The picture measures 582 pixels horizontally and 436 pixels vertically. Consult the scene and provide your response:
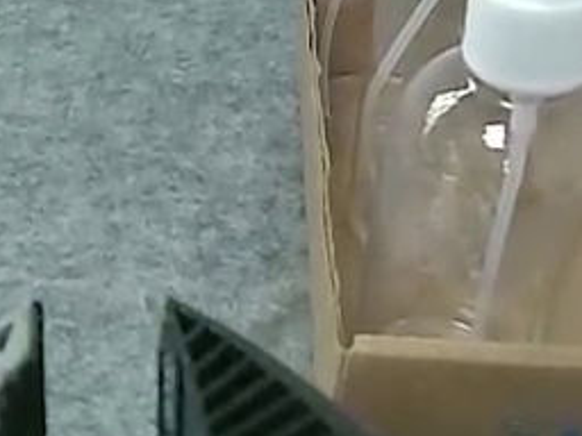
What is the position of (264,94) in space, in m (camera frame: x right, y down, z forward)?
(-0.009, -0.041, 0.341)

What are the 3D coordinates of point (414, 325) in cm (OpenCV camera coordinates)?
(2.9, 2.6, 25.3)

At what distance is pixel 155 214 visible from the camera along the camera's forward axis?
11.94 inches

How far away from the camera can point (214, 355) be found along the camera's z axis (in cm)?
11.7

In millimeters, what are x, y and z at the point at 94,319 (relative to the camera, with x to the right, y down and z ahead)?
(-53, 28, 275)

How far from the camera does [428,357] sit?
0.211 meters

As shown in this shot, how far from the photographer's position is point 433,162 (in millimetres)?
221

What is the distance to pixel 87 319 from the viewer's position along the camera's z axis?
10.84 inches

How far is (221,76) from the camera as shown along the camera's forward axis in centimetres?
34.6

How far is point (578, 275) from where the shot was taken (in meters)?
0.303

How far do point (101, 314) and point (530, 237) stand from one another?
0.381ft

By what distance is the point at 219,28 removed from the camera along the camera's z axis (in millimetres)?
362

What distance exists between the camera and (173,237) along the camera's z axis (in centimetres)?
29.9

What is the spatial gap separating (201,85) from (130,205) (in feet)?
0.191

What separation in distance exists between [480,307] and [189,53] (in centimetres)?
15.5
